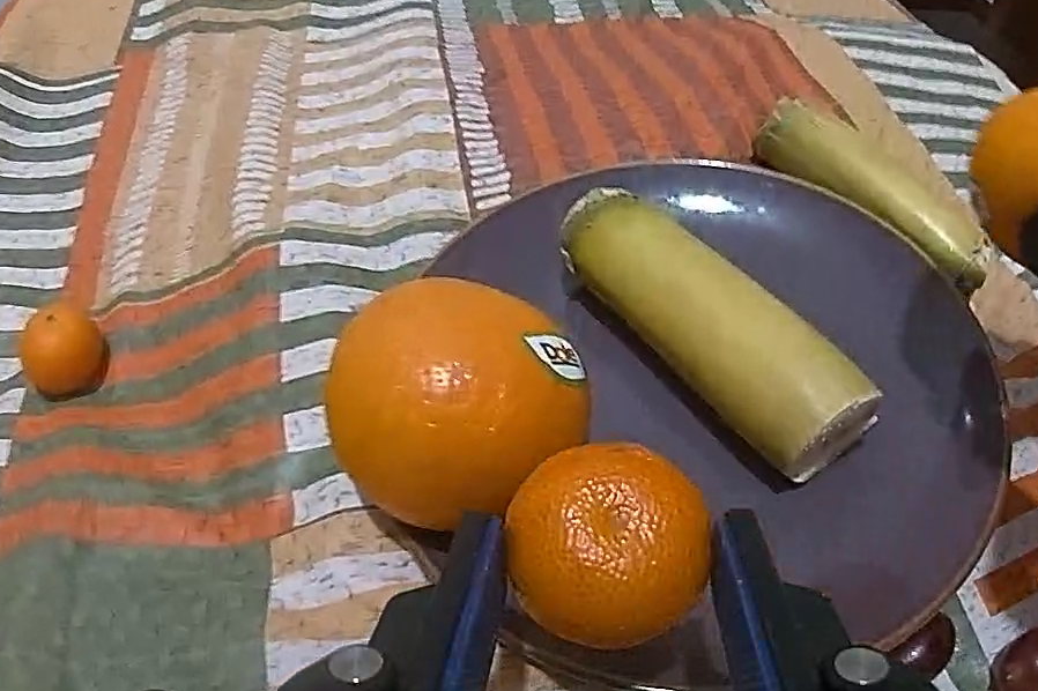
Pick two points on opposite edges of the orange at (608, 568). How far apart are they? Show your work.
Physical span ≈ 3.6 cm
Edges: (608, 443), (608, 648)
Apparent span = 648 - 443 = 205 px
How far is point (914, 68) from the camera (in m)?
0.384
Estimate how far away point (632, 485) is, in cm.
11.7
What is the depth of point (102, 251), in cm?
25.1
